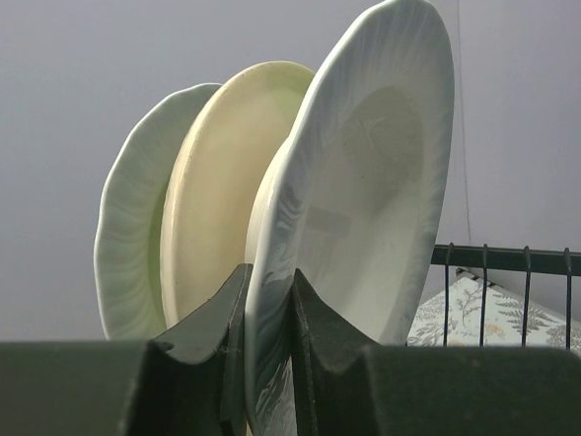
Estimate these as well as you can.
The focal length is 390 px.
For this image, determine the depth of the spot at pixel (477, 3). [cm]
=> From where the picture was taken, the spot at pixel (477, 3) is about 49.7 centimeters away.
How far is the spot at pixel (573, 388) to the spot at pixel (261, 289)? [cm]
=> The Euclidean distance from the spot at pixel (573, 388) to the spot at pixel (261, 289) measures 8.0 centimeters.
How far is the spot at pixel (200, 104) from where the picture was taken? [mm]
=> The estimated depth of the spot at pixel (200, 104) from the camera is 215 millimeters.
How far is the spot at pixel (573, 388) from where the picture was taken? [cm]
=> In camera coordinates, the spot at pixel (573, 388) has a depth of 3.2 centimeters.
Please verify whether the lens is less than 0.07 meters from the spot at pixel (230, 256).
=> No
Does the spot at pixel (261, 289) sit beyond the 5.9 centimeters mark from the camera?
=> Yes
